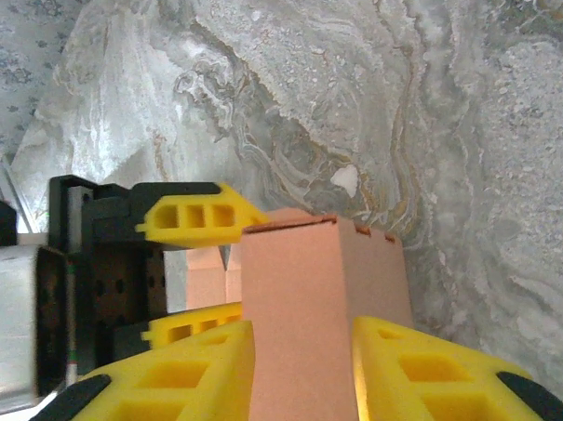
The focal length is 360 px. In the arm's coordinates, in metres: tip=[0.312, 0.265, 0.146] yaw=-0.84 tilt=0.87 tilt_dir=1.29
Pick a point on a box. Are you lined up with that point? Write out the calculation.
Box: at (321, 292)
Where the gripper would land if it went straight down: (429, 313)
Error right in the image ~ -0.011 m
Error up in the image ~ 0.011 m
Image right, in the arm's axes = (cos(yaw), sin(yaw)) = (cos(-0.84), sin(-0.84)) = (0.667, -0.745)
Image up, in the arm's axes = (-sin(yaw), cos(yaw)) = (0.745, 0.667)
Move = error right * image right + error up * image up = -0.011 * (0.667, -0.745) + 0.011 * (0.745, 0.667) = (0.001, 0.016) m
Goal = tip + move = (0.312, 0.265) + (0.001, 0.016) = (0.313, 0.281) m
Distance to move = sqrt(0.001**2 + 0.016**2) = 0.016 m
Lined up (within 0.02 m)? 0.016 < 0.02, so yes
